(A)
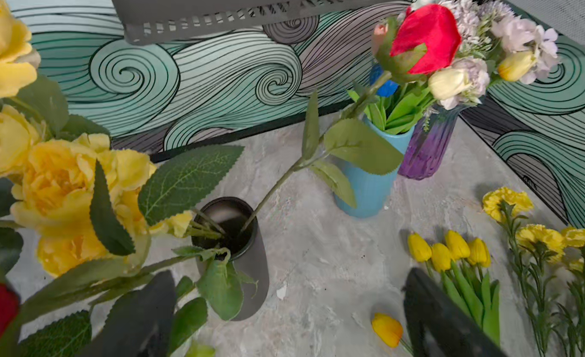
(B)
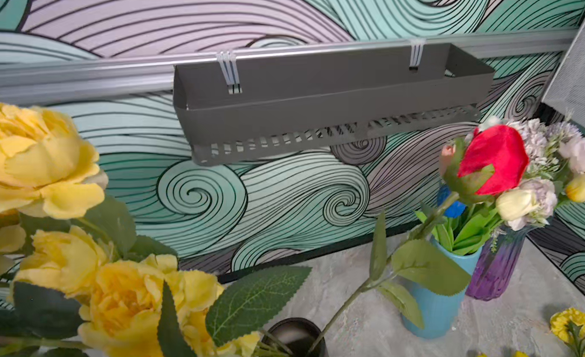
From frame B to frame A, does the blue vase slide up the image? yes
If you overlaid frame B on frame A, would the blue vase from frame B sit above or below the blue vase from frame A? below
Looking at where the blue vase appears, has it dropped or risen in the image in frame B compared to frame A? dropped
